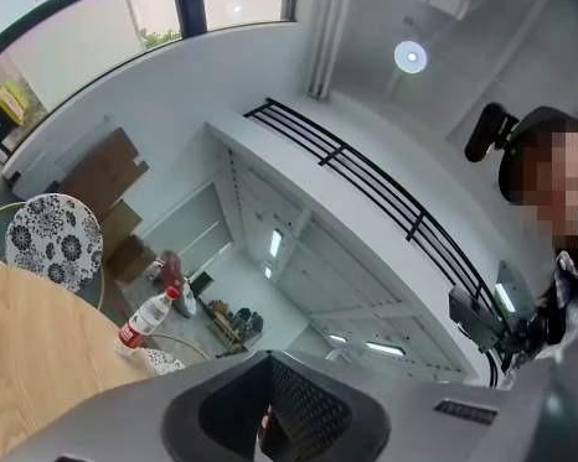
Guess how far the surface at (275, 92) is from the lens. Use a full sentence. Answer: Seen from the camera, the surface at (275, 92) lies at a depth of 2.91 metres.
Is it more than 1.7 metres from the camera to the surface at (208, 209)? Answer yes or no. Answer: yes
Could you estimate how much farther the surface at (346, 316) is from the camera than the surface at (251, 169)? Use a full sentence. Answer: Subtracting the depth of the surface at (251, 169) from that of the surface at (346, 316) gives 0.53 metres.
How far is the surface at (380, 304) from where the picture was taken? Use a full sentence. Answer: Looking through the camera, the surface at (380, 304) is about 2.48 metres away.
Under 5 metres from the camera, the surface at (246, 197)? Answer yes or no. Answer: yes
